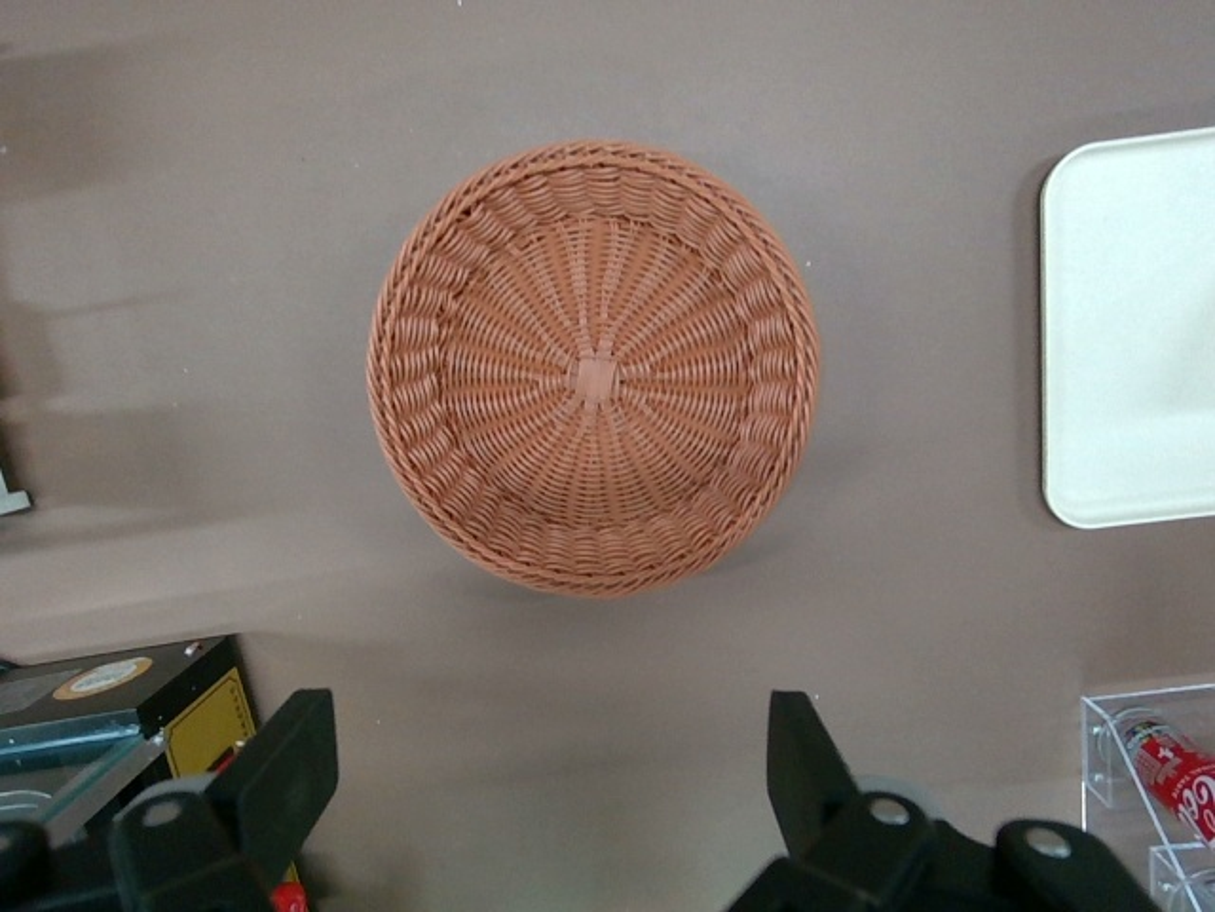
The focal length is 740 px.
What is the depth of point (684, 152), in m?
0.499
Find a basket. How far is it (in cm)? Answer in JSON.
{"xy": [595, 371], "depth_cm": 51.8}
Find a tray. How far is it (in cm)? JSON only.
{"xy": [1141, 323], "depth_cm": 50.9}
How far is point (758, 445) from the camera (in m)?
0.503
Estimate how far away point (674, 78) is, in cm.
49.0
